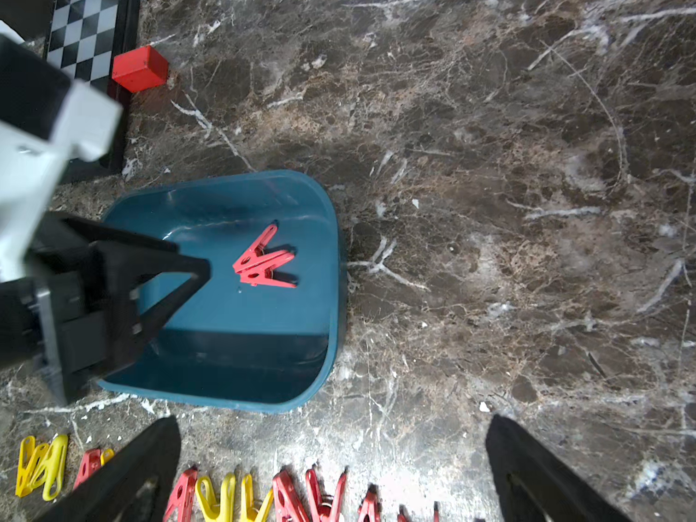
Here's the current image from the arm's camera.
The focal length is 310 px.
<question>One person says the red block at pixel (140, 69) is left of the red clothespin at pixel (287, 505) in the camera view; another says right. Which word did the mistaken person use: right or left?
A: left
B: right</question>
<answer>B</answer>
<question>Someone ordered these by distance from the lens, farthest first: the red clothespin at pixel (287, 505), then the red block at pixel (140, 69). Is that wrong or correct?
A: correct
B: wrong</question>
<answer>B</answer>
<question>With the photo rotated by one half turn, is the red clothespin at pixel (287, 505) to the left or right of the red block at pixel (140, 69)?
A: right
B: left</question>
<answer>B</answer>
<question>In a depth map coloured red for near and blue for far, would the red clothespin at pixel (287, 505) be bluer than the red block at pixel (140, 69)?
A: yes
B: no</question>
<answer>B</answer>
